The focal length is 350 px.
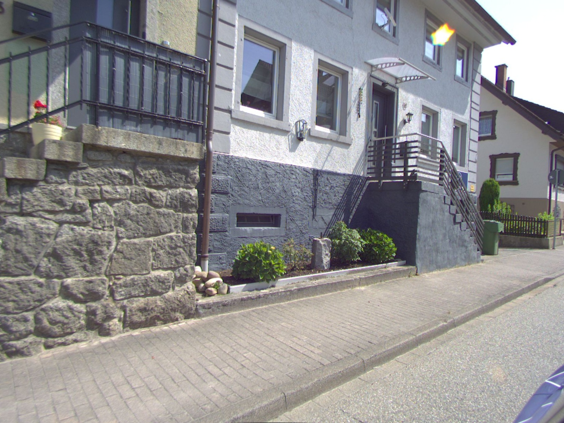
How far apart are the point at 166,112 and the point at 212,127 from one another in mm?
1777

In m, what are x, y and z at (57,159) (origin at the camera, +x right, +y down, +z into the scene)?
(-2.02, -0.45, 3.10)

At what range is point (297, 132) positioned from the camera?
6.67 meters

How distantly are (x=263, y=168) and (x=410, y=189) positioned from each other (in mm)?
3265

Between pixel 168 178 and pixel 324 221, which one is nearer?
pixel 168 178

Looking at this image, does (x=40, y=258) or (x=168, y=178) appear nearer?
(x=40, y=258)

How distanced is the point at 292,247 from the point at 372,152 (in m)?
4.12

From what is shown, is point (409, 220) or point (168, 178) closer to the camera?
point (168, 178)

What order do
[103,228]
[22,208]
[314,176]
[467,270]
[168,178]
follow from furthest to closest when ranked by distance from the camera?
[467,270] > [314,176] > [168,178] > [103,228] > [22,208]

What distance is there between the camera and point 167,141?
3704mm

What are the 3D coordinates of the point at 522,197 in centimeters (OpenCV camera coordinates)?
(1250, -71, 1844)

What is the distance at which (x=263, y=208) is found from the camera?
6108 mm

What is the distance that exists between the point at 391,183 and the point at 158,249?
5502 millimetres

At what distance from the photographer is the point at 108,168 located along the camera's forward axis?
134 inches

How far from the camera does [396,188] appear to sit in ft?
24.9

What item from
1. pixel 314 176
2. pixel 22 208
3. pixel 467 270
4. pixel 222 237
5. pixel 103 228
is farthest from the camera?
pixel 467 270

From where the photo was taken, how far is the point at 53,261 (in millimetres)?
3112

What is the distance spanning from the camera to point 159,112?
144 inches

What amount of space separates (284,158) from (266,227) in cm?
131

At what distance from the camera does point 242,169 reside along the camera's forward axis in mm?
5794

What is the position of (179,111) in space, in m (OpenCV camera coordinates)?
(-1.12, -1.05, 3.81)

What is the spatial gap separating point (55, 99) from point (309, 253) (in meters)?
4.15

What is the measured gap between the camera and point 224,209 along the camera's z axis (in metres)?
5.63
